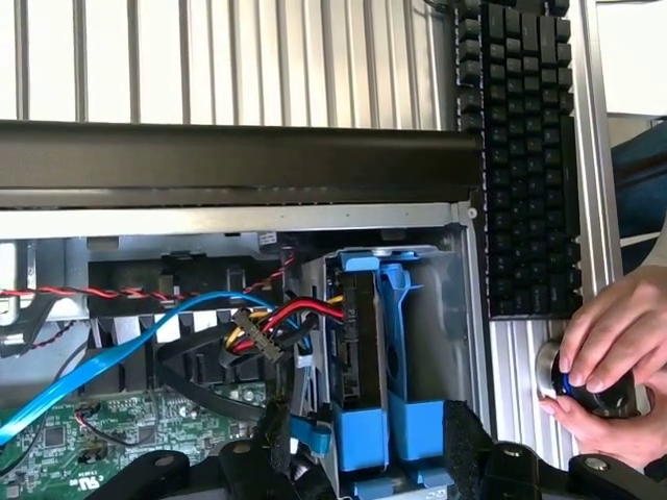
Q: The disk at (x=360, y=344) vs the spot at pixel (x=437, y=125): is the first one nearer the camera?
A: Yep.
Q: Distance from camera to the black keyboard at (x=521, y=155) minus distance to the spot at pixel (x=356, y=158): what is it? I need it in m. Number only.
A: 0.183
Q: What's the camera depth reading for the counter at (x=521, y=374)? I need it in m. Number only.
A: 0.385
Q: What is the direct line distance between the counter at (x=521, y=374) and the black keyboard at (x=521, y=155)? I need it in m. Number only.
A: 0.203
